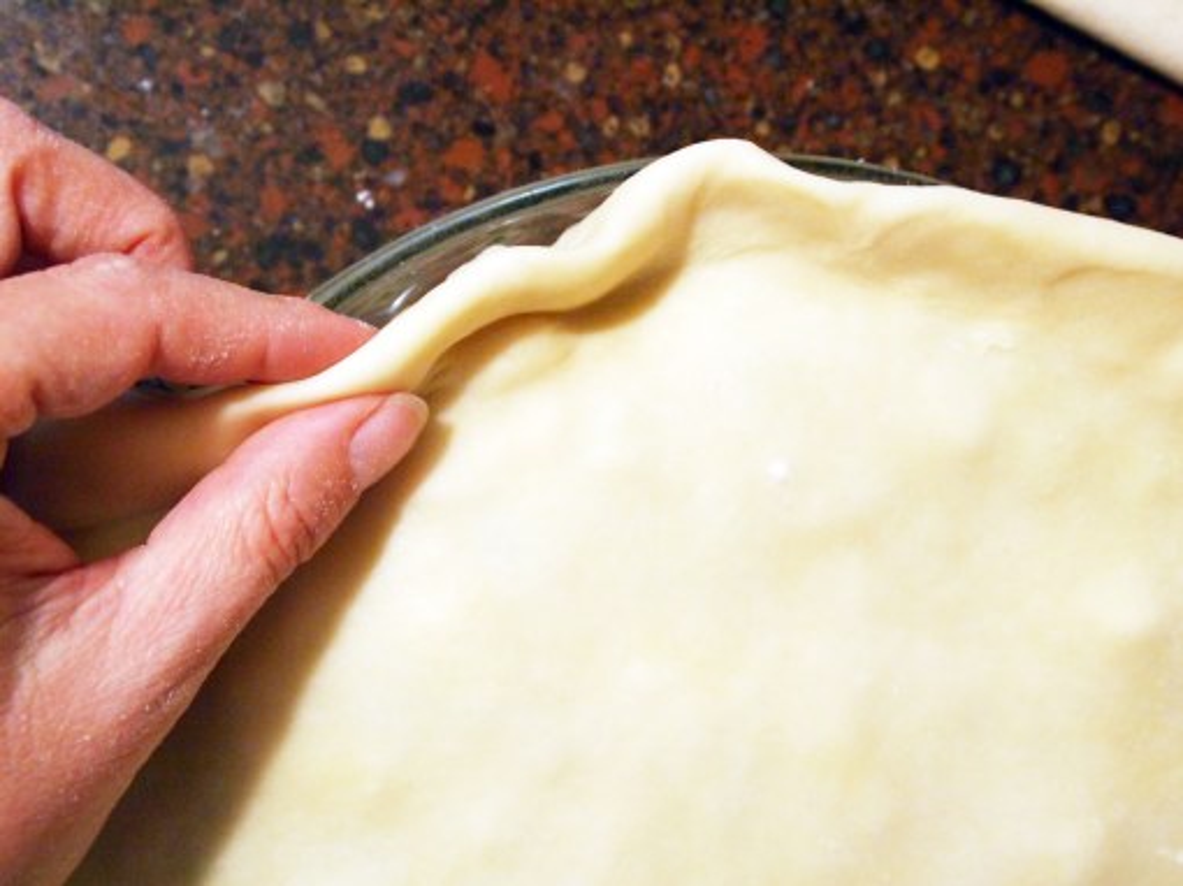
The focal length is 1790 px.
Q1. How far is the glass pie dish seen at <511, 228> from where the picture was taken?
A1. About 357 millimeters.

